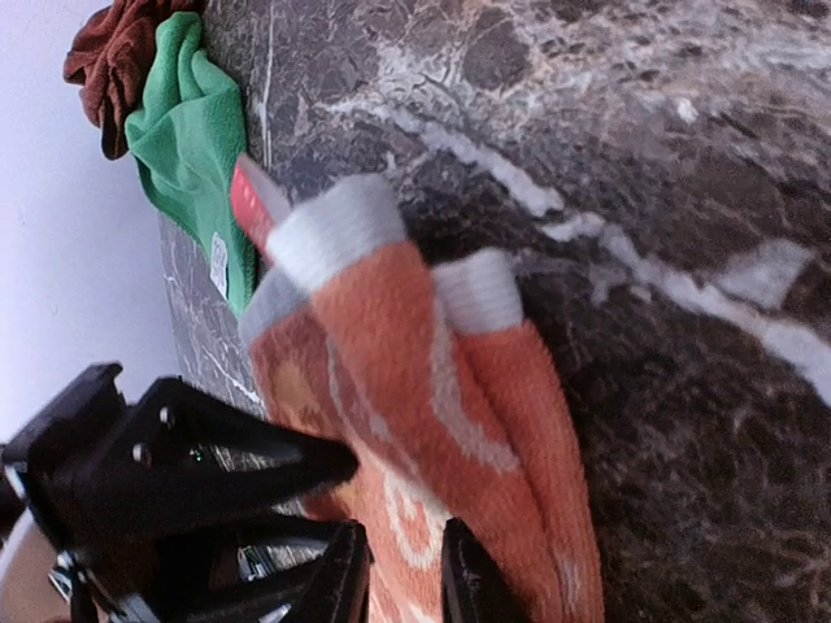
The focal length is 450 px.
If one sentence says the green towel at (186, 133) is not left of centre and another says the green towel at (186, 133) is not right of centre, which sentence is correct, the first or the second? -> the second
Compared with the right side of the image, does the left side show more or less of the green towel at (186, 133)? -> more
